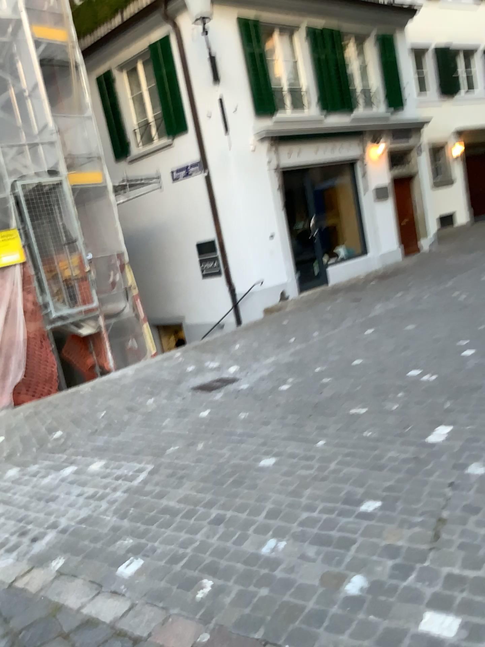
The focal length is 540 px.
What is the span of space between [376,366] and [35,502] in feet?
9.59

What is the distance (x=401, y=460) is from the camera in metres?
2.92

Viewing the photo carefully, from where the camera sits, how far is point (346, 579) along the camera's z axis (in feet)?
6.78

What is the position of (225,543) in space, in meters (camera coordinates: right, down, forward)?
(-0.08, 1.05, 2.49)

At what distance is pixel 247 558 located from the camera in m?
2.34

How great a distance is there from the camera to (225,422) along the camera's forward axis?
4156 millimetres

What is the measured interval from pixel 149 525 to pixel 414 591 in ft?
4.66

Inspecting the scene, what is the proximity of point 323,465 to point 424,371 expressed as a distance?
167 centimetres

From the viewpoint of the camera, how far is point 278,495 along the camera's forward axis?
9.25 ft

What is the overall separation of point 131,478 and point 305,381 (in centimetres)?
188

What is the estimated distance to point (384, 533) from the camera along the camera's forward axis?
2301 millimetres

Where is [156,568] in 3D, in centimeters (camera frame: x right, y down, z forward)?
(-38, 113, 241)

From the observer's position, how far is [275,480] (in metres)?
2.99

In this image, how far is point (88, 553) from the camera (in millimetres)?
2658

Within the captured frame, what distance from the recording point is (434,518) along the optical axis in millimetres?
2330

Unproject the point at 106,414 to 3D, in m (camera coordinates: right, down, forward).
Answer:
(-1.24, 0.90, 4.92)

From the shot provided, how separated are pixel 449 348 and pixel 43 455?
3543 millimetres
